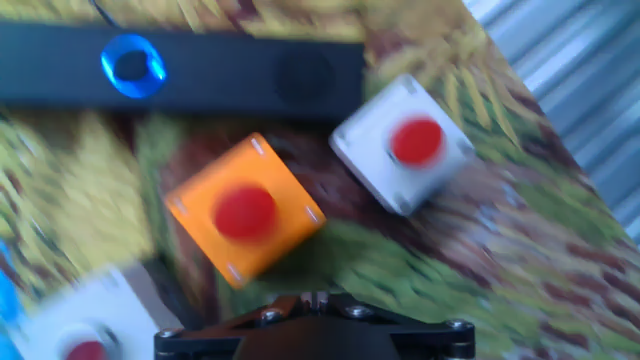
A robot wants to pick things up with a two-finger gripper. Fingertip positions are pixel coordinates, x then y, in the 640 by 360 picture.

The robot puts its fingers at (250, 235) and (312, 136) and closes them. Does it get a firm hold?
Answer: No

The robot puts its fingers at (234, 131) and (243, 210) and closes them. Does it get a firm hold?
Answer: No

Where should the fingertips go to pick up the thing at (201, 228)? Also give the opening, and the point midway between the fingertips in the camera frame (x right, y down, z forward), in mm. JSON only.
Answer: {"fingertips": [[224, 153], [274, 267]], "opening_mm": 90, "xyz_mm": [-53, 25, 326]}

